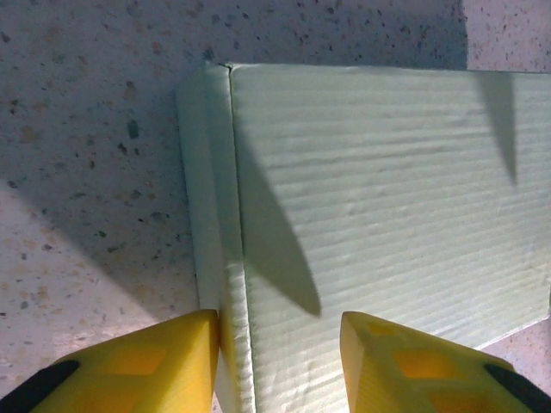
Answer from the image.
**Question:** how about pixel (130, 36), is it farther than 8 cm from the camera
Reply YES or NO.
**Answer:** YES.

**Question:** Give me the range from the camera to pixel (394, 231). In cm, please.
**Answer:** I'd estimate 10.1 cm.

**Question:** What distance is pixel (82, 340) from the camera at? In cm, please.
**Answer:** The camera is 10.5 cm from pixel (82, 340).

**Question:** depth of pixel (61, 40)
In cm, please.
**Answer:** It's about 8.9 cm away.

